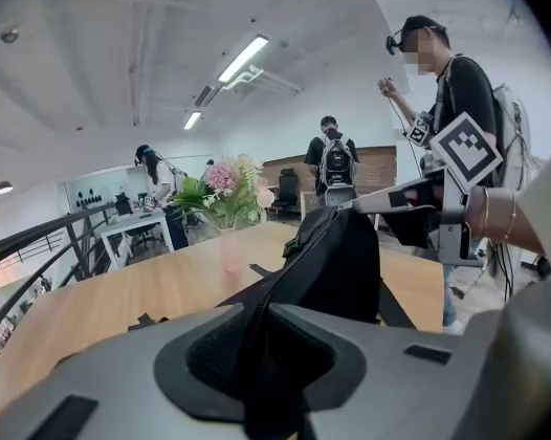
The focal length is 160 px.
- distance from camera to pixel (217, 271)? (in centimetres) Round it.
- Looks like 43 cm.
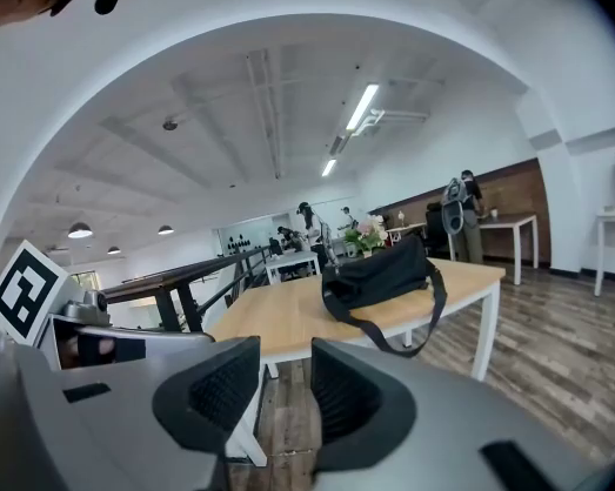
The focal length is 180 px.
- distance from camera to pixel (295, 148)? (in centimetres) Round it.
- Looks like 456 cm.
